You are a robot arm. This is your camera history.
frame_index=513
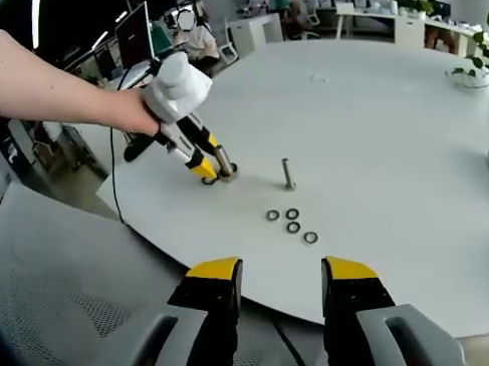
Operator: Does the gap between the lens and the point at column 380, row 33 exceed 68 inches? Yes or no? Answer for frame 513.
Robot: Yes
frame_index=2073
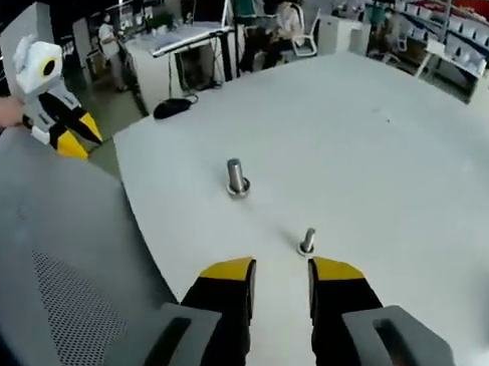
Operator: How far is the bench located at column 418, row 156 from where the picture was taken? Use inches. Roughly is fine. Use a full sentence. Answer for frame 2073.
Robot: The bench located at column 418, row 156 sits 14 inches from the camera.
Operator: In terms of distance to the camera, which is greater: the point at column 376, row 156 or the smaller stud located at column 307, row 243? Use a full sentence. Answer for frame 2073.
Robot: Of the point at column 376, row 156 and the smaller stud located at column 307, row 243, the one sitting further away is the point at column 376, row 156.
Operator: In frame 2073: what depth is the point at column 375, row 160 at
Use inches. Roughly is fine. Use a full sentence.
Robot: From the lens, the point at column 375, row 160 is about 14 inches away.
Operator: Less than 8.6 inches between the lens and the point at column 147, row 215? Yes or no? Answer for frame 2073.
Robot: No
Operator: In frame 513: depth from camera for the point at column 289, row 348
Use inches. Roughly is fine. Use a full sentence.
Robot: The depth at the point at column 289, row 348 is 7 inches.
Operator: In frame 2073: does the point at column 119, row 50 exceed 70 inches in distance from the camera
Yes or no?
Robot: Yes
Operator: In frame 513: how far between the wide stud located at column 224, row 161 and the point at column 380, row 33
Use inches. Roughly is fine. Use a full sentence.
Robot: The 3D distance between the wide stud located at column 224, row 161 and the point at column 380, row 33 comes to 198 inches.
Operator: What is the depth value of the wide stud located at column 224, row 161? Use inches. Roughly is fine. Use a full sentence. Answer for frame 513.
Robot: Judging by eye, the wide stud located at column 224, row 161 is 14 inches from the camera.
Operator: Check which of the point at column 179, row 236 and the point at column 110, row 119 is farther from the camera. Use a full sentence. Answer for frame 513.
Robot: Of the point at column 179, row 236 and the point at column 110, row 119, the more distant from the viewpoint is the point at column 179, row 236.
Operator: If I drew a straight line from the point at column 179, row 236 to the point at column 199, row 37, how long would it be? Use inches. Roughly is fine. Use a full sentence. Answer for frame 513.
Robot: Taking depth into account, the point at column 179, row 236 and the point at column 199, row 37 are 94 inches apart.
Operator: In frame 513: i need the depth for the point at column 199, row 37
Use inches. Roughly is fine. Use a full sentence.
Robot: Seen from the camera, the point at column 199, row 37 lies at a depth of 77 inches.
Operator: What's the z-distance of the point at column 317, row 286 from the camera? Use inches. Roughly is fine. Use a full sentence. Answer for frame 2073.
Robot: The estimated depth of the point at column 317, row 286 from the camera is 3 inches.
